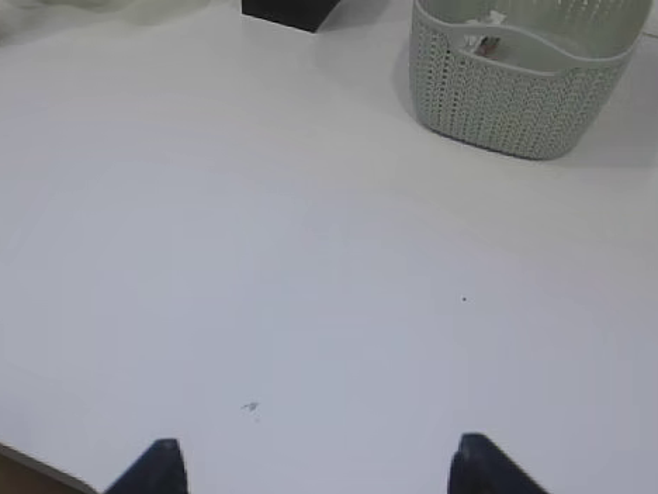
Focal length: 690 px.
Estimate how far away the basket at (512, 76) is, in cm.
46.2
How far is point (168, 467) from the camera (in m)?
0.10
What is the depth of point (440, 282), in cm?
43.2
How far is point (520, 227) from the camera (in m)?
0.47
